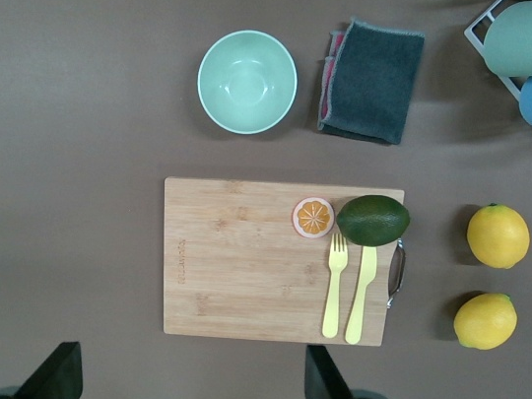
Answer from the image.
The cutting board located at <239, 257> is located 38.5 centimetres from the end effector's fingertips.
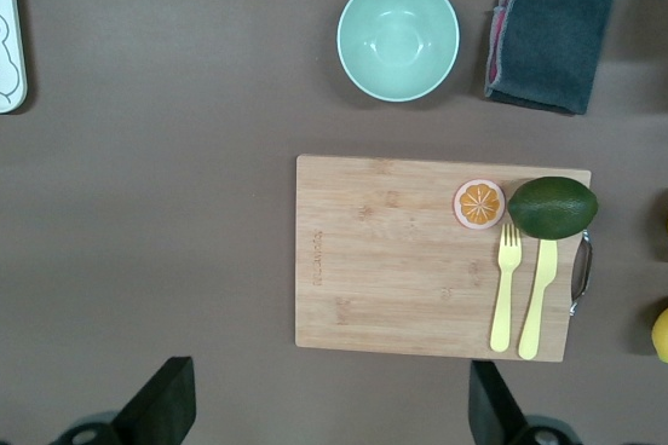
The cutting board located at <389, 260> is located 38.7 centimetres from the end effector's fingertips.
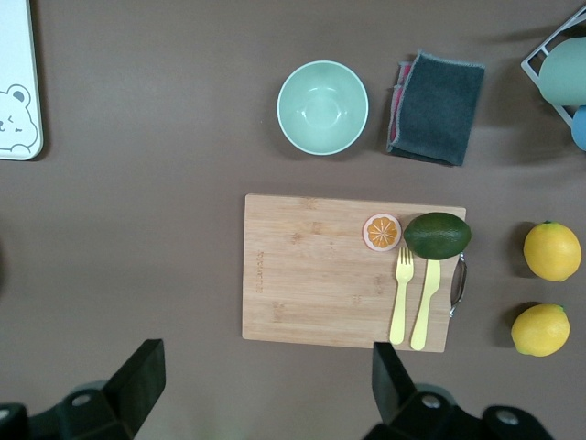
The wooden cutting board located at <311, 267> is located 38.7 centimetres from the end effector's fingertips.
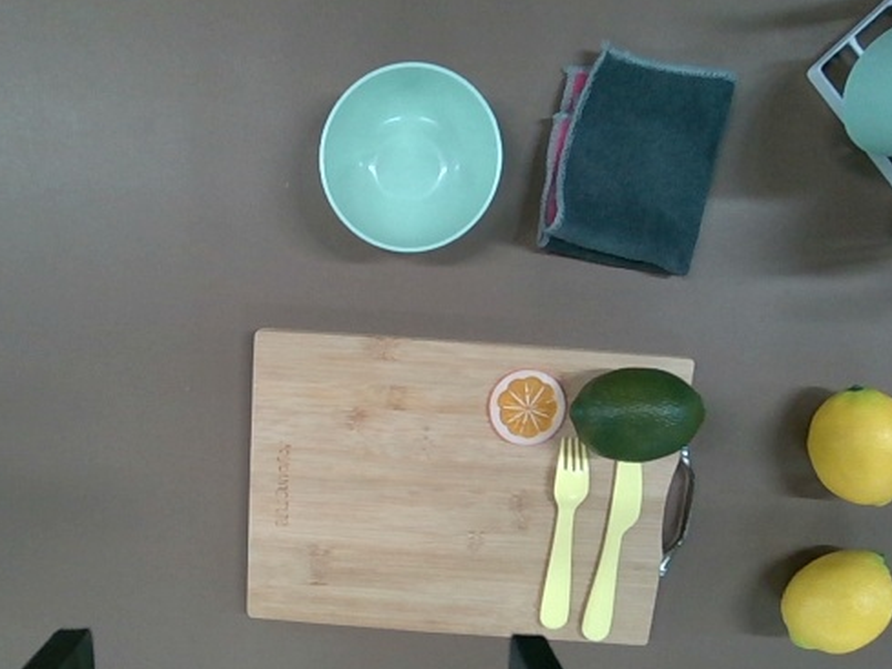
The cutting board located at <460, 483> is located 39.5 centimetres from the end effector's fingertips.
